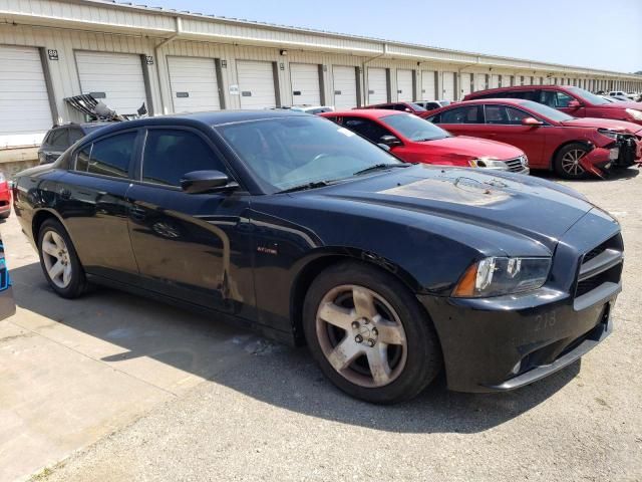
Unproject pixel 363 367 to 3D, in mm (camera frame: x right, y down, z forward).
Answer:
(234, 690, 2879)

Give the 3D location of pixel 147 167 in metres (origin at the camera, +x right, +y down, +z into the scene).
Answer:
(-1.27, -0.54, 3.85)

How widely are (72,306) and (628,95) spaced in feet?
153

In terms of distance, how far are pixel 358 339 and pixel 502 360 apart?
0.74m

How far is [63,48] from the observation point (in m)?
14.3

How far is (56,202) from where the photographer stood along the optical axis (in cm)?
454

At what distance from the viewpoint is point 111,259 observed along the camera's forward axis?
4.14m

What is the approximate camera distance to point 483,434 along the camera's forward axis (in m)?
2.50

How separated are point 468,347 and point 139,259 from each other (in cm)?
250

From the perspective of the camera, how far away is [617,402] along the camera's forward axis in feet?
8.82

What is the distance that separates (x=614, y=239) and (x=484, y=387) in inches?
48.7

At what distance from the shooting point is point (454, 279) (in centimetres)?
238

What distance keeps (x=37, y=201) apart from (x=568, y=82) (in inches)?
2330

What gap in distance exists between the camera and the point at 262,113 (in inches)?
154

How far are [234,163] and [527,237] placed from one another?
179 centimetres

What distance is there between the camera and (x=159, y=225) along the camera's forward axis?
142 inches

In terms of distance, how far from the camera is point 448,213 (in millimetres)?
2697

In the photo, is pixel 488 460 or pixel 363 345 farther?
pixel 363 345

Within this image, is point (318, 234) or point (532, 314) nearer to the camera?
point (532, 314)

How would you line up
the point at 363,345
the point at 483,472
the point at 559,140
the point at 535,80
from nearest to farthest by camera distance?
the point at 483,472 → the point at 363,345 → the point at 559,140 → the point at 535,80

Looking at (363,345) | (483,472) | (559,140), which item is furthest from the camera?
(559,140)

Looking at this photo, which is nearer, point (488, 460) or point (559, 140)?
point (488, 460)

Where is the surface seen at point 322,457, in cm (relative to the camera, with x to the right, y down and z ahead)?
(1, 99, 240)
